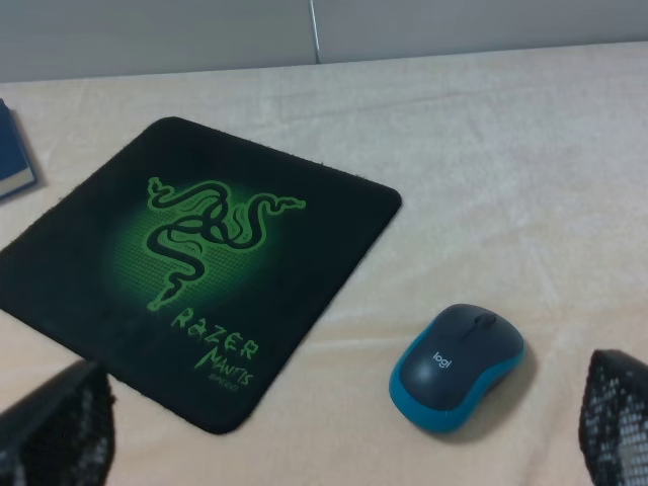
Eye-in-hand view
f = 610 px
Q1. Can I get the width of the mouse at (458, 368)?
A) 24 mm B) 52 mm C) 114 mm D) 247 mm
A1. B

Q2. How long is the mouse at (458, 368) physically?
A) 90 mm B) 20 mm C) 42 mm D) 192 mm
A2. A

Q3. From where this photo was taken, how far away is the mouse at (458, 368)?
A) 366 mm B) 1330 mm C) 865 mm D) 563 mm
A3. A

